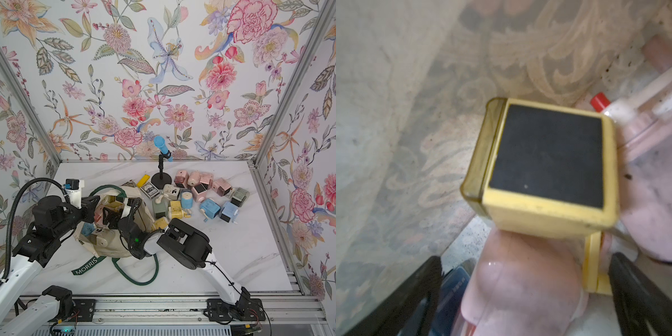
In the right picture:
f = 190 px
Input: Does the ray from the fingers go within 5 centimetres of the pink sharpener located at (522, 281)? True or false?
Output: True
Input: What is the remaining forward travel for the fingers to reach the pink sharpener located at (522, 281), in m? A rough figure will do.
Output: Roughly 0.01 metres.
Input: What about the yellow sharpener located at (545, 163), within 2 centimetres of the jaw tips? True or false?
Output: False
